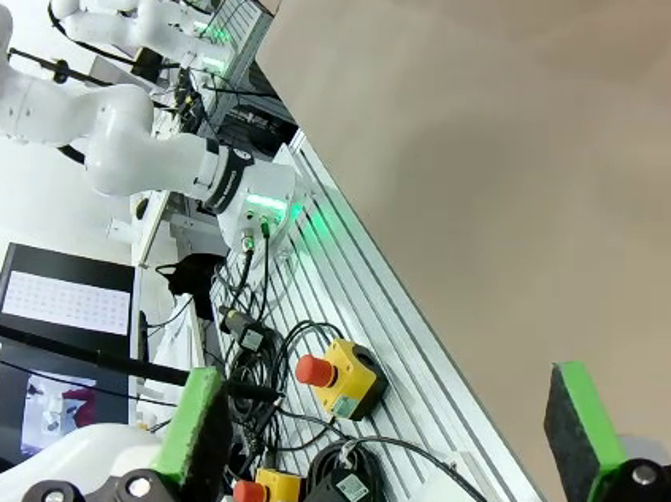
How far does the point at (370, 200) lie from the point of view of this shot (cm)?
Somewhere near 59.1 centimeters.
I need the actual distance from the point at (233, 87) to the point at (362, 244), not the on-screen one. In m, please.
I'd say 1.359 meters.
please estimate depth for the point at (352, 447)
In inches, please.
It's 27.7 inches away.
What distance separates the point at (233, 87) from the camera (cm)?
Approximately 201.1 centimeters.
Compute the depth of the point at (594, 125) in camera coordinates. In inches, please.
Looks like 14.5 inches.
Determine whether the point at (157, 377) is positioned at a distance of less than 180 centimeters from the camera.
Yes
